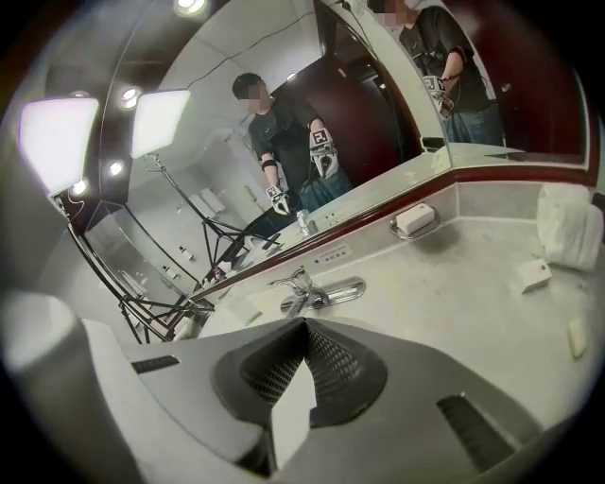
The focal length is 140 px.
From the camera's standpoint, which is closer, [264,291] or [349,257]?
[349,257]

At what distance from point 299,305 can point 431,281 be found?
11.30 inches

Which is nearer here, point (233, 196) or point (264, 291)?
point (264, 291)

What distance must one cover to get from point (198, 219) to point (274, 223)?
100.0 cm

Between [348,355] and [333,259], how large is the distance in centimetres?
35.8

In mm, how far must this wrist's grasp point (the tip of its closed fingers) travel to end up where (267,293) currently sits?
489

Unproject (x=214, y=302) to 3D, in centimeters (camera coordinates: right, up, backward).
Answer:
(-56.0, -36.5, -76.7)

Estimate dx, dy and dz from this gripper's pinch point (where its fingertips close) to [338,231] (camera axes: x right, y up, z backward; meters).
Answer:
(0.094, 0.086, -0.242)

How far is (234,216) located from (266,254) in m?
1.308

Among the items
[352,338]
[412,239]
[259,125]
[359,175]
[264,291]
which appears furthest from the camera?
[359,175]

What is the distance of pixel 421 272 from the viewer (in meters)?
0.255

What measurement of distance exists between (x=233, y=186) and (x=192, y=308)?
5.323 feet

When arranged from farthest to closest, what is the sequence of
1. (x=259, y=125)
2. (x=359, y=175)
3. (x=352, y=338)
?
(x=359, y=175) > (x=259, y=125) > (x=352, y=338)

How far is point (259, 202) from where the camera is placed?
1858 millimetres

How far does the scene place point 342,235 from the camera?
1.154 feet

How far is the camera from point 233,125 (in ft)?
4.322

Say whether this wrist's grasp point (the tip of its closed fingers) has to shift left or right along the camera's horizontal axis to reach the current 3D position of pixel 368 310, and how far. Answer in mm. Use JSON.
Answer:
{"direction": "right", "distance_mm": 145}

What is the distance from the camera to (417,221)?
231mm

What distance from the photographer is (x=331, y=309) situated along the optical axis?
33.5 cm

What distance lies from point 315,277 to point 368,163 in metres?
1.383

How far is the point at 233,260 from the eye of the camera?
140.5 centimetres

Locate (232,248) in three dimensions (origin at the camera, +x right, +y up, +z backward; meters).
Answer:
(-0.909, -0.047, -1.691)

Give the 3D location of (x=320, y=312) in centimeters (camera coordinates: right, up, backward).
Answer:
(4.4, -17.6, -34.7)

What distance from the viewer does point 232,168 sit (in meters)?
1.601

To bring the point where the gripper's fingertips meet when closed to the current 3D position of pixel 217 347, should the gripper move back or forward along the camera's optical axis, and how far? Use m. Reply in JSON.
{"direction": "back", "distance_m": 0.054}

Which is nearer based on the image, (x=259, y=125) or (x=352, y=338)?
(x=352, y=338)

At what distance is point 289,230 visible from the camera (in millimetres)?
983
